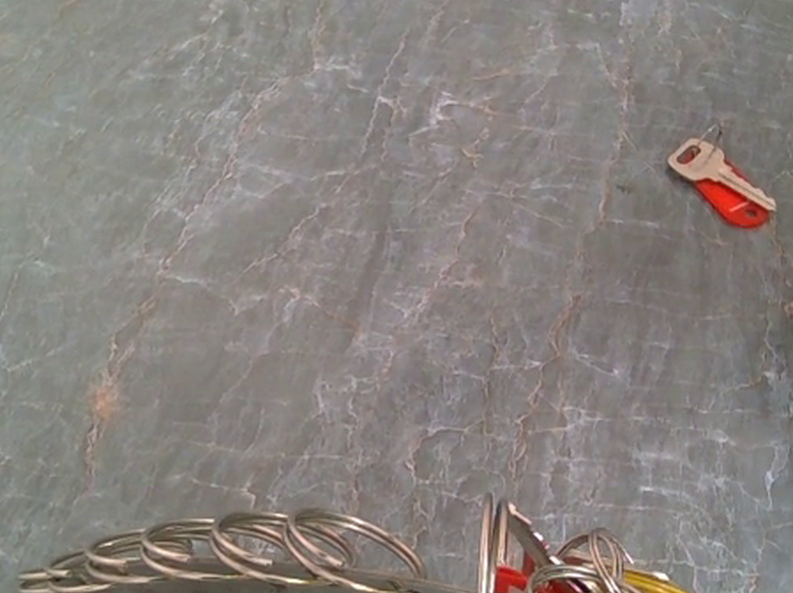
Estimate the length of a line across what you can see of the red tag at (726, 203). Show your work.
True size: about 3.4 cm
Edge pixels: (697, 185), (761, 225)
Size in pixels = sqrt((761 - 697)^2 + (225 - 185)^2) = 75 px
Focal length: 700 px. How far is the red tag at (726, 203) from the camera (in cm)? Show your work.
Distance = focal length * true size / size in pixels = 700 * 3.4 / 75 = 31.7 cm
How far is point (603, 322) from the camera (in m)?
0.282
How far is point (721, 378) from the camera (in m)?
0.268
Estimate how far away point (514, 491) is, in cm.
24.8
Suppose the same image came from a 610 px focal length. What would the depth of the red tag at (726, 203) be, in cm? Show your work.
Distance = focal length * true size / size in pixels = 610 * 3.4 / 75 = 27.7 cm
